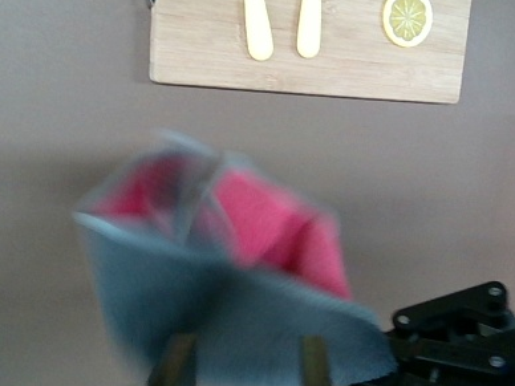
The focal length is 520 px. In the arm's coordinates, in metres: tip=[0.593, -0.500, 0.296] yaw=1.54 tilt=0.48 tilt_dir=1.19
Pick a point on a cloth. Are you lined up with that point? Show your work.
Cloth: pixel (217, 271)
Spot straight below the gripper: (234, 345)
Gap right in the picture ≈ -0.002 m
Gap up in the picture ≈ 0.025 m
Picture right, in the arm's axes = (cos(yaw), sin(yaw)) = (cos(1.54), sin(1.54)) = (0.031, 1.000)
Picture up, in the arm's axes = (-sin(yaw), cos(yaw)) = (-1.000, 0.031)
Move = gap right · picture right + gap up · picture up = -0.002 · (0.031, 1.000) + 0.025 · (-1.000, 0.031) = (-0.025, -0.001) m
Target = tip + move = (0.593, -0.500) + (-0.025, -0.001) = (0.568, -0.501) m
Distance to move = √((-0.025)² + (-0.001)²) = 0.025 m
Lined up (within 0.02 m)? 0.025 ≥ 0.02, so no
